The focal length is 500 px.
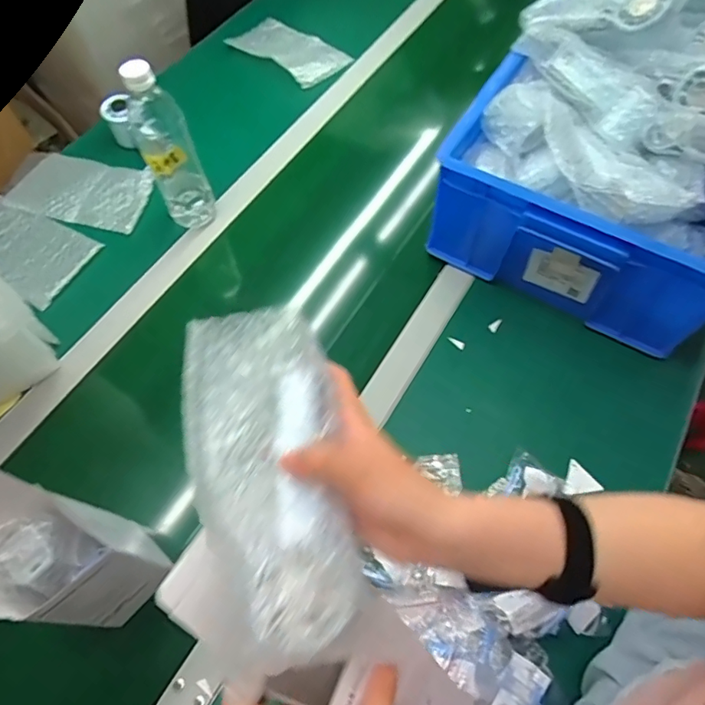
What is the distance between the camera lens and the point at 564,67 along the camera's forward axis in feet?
1.941

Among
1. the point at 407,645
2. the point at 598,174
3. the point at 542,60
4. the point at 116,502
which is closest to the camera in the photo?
the point at 407,645

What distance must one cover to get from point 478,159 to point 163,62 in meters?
1.380

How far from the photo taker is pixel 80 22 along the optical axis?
1411mm

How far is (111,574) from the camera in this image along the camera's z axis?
0.437 meters

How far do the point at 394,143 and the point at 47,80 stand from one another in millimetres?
1032

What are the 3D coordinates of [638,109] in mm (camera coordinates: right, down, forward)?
(305, -259, 532)

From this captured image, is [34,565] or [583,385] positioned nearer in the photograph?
[34,565]

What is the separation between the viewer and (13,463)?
67.1 centimetres

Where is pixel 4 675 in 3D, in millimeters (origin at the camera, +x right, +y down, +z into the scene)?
(-522, 485, 749)

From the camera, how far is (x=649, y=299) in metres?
0.554

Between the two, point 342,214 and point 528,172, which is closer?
point 528,172

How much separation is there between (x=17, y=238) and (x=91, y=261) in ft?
0.398

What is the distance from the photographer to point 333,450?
0.281 metres

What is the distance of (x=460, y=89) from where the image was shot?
1.264 metres

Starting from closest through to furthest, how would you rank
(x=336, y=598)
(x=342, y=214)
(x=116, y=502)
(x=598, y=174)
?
(x=336, y=598)
(x=598, y=174)
(x=116, y=502)
(x=342, y=214)

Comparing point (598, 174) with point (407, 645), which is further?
point (598, 174)

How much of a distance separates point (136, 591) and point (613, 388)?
57.8cm

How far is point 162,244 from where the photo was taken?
0.730 m

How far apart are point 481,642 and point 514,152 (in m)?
0.512

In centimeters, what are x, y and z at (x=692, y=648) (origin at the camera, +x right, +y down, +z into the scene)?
(25.6, 22.3, 37.6)

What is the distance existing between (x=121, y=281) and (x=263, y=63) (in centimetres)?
47.7

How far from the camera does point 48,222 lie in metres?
0.726
